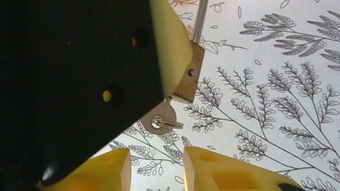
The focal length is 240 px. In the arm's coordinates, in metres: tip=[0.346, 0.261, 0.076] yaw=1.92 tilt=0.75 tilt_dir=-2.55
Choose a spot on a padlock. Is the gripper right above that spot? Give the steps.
Padlock: pixel (192, 71)
Where the gripper would land: (177, 151)
Error right in the picture: about 0.015 m
Error up in the picture: about 0.036 m
Picture right, in the arm's axes = (cos(yaw), sin(yaw)) = (cos(1.92), sin(1.92)) = (-0.342, 0.940)
Picture up, in the arm's axes = (-sin(yaw), cos(yaw)) = (-0.940, -0.342)
Move = error right * picture right + error up * picture up = 0.015 * (-0.342, 0.940) + 0.036 * (-0.940, -0.342) = (-0.039, 0.002) m
New position = tip + move = (0.346, 0.261) + (-0.039, 0.002) = (0.307, 0.263) m
Length of the move = sqrt((-0.039)^2 + 0.002^2) = 0.039 m
Lined up (within 0.02 m)? 0.039 >= 0.02, so no
